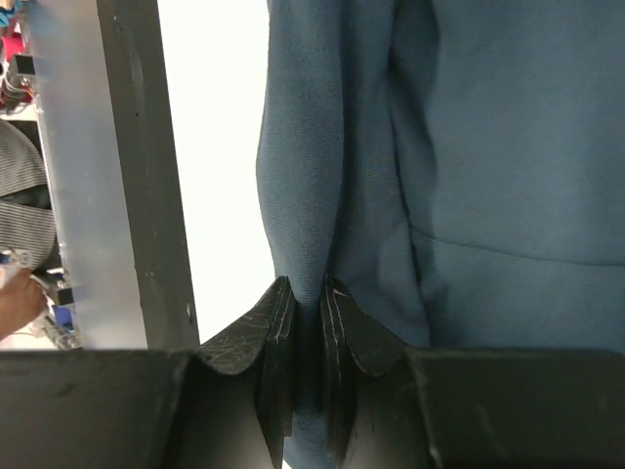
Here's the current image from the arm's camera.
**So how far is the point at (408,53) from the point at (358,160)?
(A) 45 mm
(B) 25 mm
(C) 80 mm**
A

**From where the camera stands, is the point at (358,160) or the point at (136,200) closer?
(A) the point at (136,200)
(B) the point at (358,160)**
B

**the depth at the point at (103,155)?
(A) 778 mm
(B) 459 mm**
B

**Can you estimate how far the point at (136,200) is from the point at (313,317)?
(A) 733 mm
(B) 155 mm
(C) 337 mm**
C

